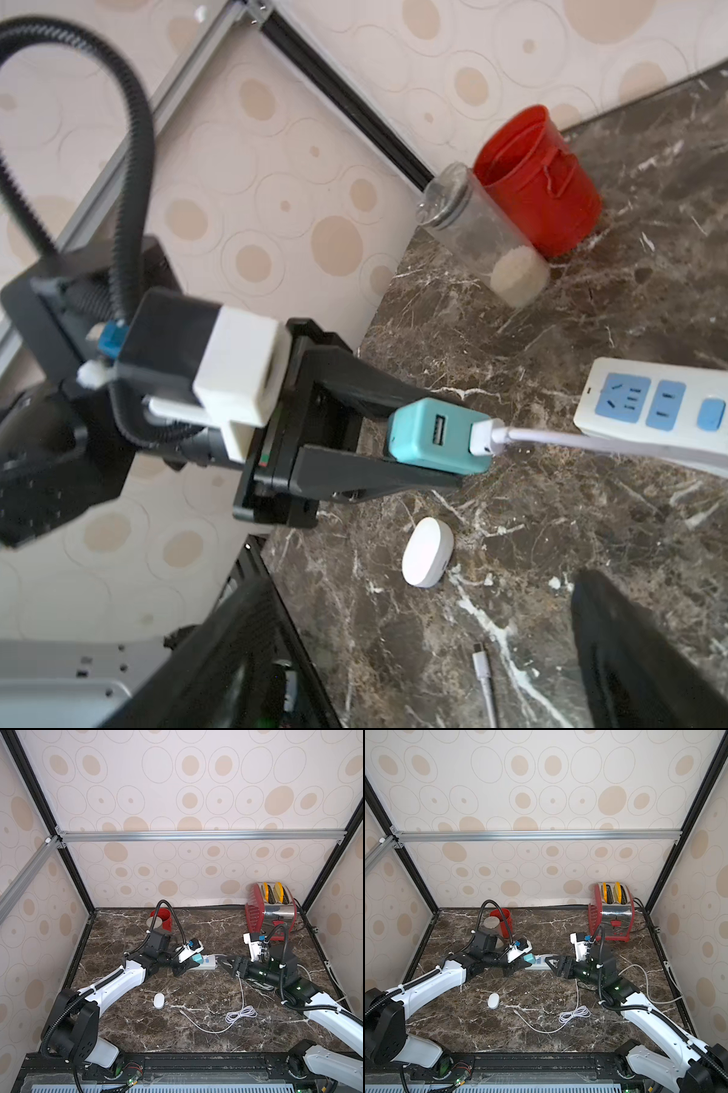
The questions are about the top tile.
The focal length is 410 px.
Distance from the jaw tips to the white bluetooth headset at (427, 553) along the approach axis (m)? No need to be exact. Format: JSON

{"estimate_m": 0.21}

